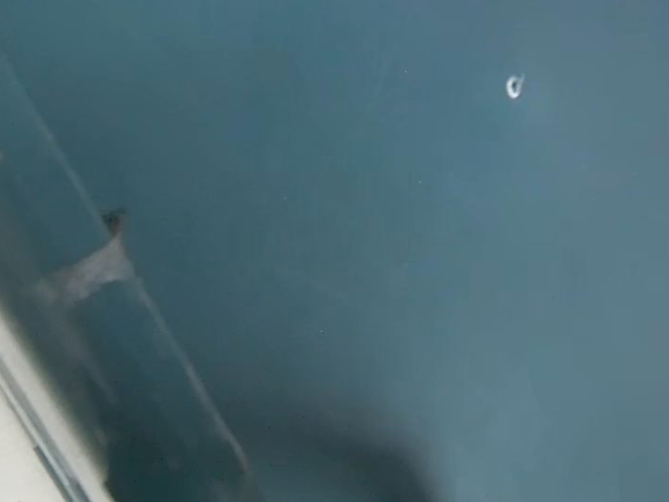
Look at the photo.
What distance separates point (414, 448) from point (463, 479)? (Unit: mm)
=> 11 mm
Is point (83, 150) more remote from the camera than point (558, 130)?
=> No
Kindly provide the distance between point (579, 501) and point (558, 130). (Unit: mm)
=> 62 mm
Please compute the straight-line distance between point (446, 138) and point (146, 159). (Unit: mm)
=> Estimated: 53 mm.
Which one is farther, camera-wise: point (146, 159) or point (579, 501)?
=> Point (579, 501) is further away.
